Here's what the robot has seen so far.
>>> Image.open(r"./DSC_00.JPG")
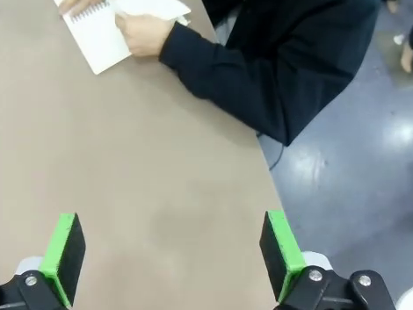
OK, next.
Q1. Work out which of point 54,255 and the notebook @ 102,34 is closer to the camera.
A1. point 54,255

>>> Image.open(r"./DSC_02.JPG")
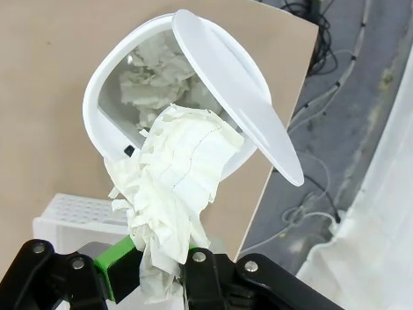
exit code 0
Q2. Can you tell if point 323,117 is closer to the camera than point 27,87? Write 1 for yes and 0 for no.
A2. 0

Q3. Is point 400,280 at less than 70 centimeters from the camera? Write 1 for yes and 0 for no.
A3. 0

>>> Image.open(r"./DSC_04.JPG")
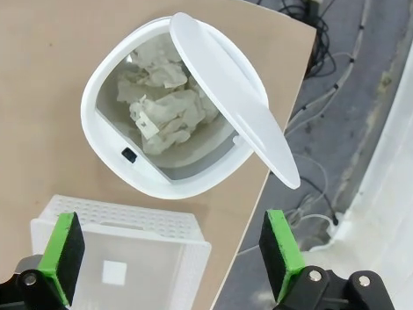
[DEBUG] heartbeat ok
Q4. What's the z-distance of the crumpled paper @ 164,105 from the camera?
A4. 32.2 centimeters

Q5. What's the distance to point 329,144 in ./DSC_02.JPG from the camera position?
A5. 146.2 centimeters

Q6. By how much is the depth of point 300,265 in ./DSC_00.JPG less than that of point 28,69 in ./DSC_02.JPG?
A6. 21.4 centimeters

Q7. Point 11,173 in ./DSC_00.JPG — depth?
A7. 52.4 centimeters

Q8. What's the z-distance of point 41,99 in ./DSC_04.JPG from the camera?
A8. 33.7 centimeters

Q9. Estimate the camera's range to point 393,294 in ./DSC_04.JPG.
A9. 111.0 centimeters

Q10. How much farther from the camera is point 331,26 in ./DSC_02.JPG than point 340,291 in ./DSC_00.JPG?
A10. 112.7 centimeters

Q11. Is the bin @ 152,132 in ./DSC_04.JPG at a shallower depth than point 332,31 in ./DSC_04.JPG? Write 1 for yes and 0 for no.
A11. 1

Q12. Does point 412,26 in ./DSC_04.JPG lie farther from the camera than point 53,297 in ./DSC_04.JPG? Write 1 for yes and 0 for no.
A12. 1

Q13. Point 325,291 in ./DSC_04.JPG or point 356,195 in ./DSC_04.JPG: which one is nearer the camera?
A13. point 325,291 in ./DSC_04.JPG

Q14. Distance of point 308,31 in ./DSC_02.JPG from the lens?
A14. 35.4 centimeters

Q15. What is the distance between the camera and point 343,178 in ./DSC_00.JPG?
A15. 153.3 centimeters

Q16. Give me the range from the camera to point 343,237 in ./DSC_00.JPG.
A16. 147.7 centimeters

